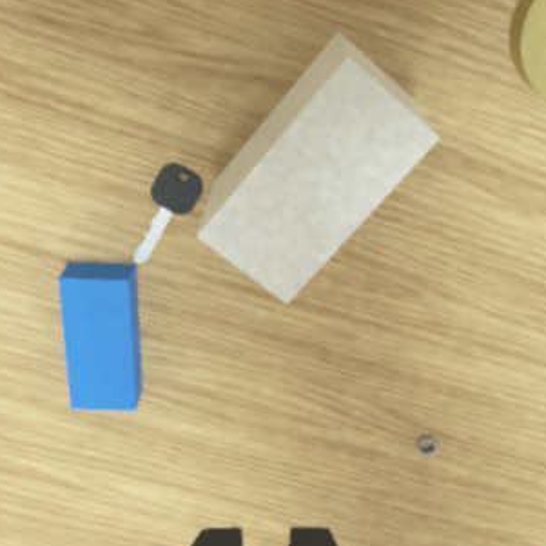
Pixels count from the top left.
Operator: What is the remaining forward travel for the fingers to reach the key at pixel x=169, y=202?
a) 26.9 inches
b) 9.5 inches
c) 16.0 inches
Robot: b
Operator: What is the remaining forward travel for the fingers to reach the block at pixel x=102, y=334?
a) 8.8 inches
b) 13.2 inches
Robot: a
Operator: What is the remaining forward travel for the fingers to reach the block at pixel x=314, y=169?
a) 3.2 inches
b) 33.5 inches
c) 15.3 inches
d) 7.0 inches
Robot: d
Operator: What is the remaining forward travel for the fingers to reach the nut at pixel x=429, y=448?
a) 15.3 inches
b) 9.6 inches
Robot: b
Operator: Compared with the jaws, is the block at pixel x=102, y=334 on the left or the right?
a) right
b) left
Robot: b
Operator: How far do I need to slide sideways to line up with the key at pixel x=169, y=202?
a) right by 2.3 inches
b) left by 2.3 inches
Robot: b
